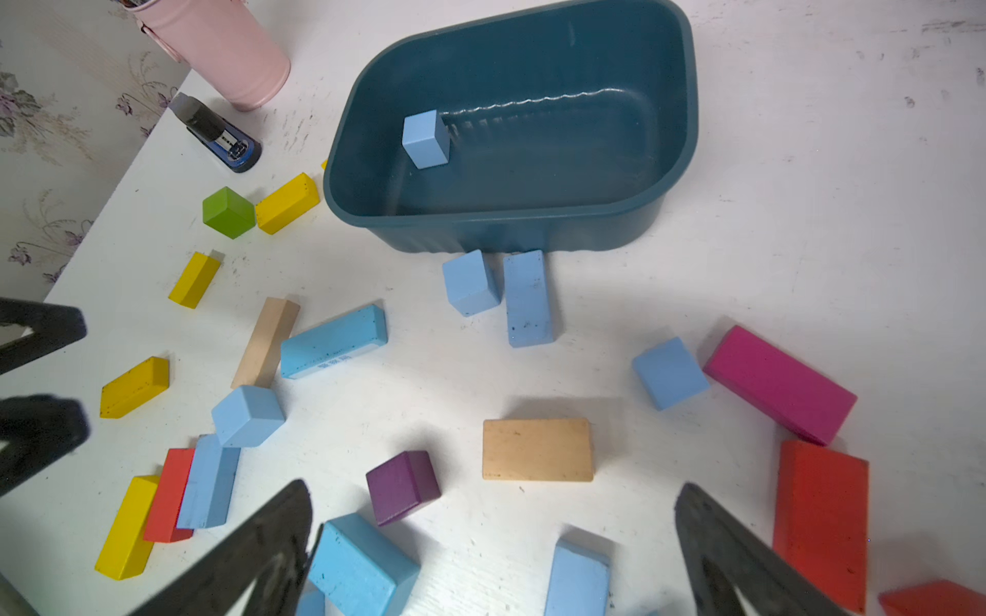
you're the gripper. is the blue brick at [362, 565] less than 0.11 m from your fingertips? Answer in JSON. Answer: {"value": false}
